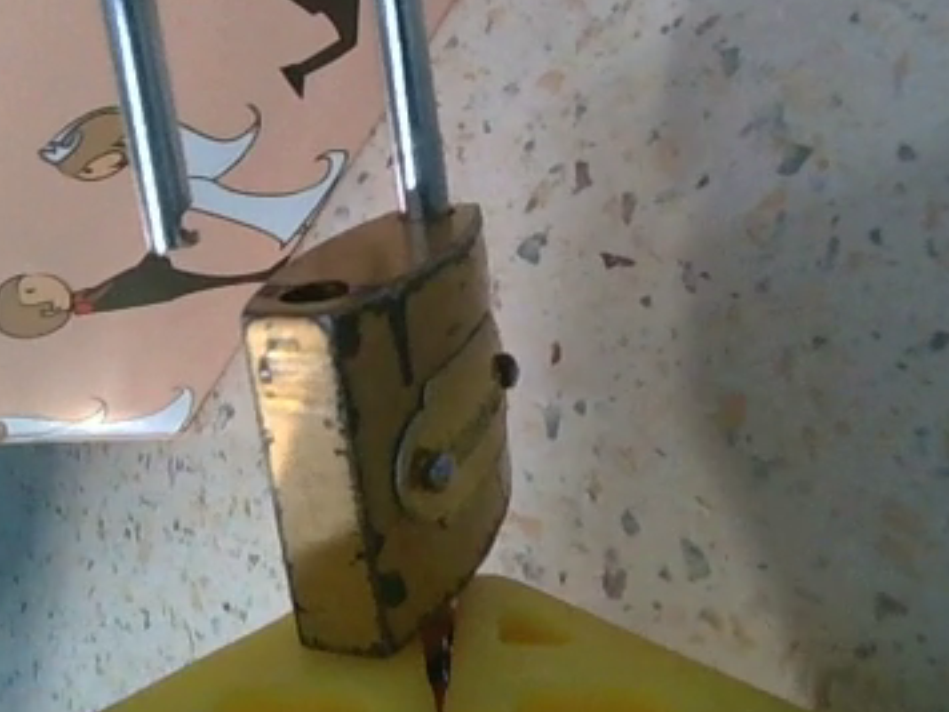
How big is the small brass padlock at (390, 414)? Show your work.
Actual span ≈ 3.1 cm
Edges: (356, 228), (428, 619)
Span in the image = √((428 - 356)² + (619 - 228)²) = 398 px
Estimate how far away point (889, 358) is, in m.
0.08
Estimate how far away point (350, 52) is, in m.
0.13
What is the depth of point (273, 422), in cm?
7.1
